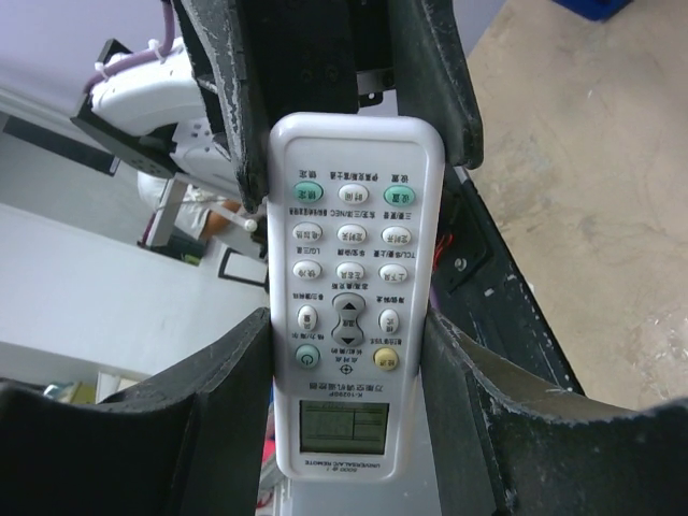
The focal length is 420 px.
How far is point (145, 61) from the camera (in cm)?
35.4
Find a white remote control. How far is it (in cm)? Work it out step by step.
Position in the image: (355, 196)
Endpoints: (270, 295), (427, 299)
Apparent size = sqrt((427 - 270)**2 + (299 - 295)**2) = 157 px
Physical size ~ 4.6 cm
Distance = focal length * physical size / apparent size = 420 * 4.6 / 157 = 12.3 cm
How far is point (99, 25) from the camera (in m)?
0.610
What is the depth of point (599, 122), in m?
0.360
